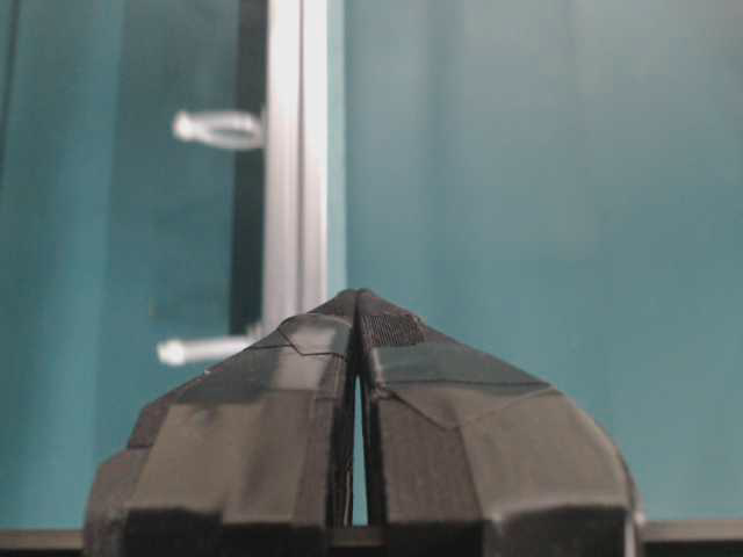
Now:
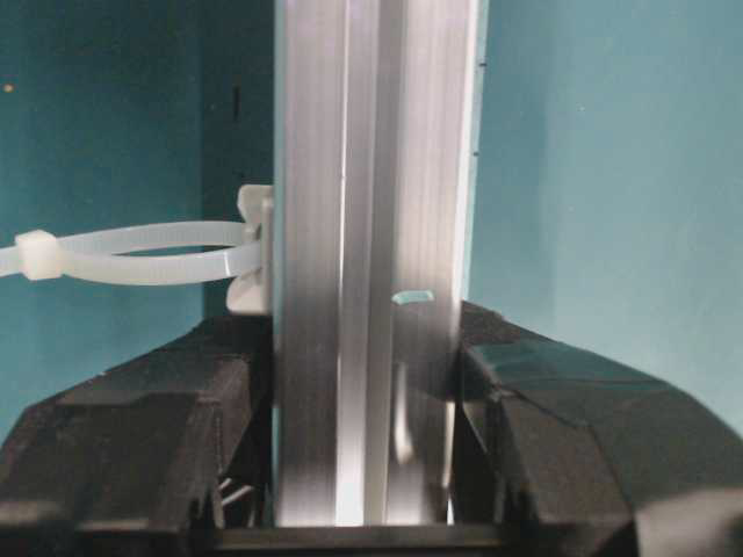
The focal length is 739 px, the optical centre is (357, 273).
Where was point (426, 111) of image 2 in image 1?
[310, 272]
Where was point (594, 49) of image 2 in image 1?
[391, 274]
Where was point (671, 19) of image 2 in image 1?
[420, 262]
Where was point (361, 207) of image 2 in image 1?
[291, 300]
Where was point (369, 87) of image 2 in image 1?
[293, 266]
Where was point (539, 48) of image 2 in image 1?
[368, 274]
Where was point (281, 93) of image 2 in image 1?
[267, 268]
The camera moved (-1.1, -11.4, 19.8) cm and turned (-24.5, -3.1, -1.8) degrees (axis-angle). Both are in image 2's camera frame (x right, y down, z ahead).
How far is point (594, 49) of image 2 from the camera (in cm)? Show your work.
In image 1: (391, 274)
Lens distortion: small
Without the rotation = (391, 274) rotated by (24.5, 3.1, 1.8) degrees = (443, -61)
Disparity in x = 443 - 594 = -151 px
Pixels from centre = 443 - 357 = 86 px
Depth = (focal length · move right - pixels from centre · move ahead) / disparity = (739 · (-1.1) - 86 · 19.8) / (-151) = (-812.9 - 1702.8) / (-151) = -2515.7 / (-151) = 16.7 cm
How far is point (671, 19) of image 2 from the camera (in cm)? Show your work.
In image 1: (420, 262)
Lens distortion: small
Without the rotation = (420, 262) rotated by (24.5, 3.1, 1.8) degrees = (476, -75)
Disparity in x = 476 - 671 = -195 px
Pixels from centre = 476 - 357 = 119 px
Depth = (focal length · move right - pixels from centre · move ahead) / disparity = (739 · (-1.1) - 119 · 19.8) / (-195) = (-812.9 - 2356.2) / (-195) = -3169.1 / (-195) = 16.3 cm
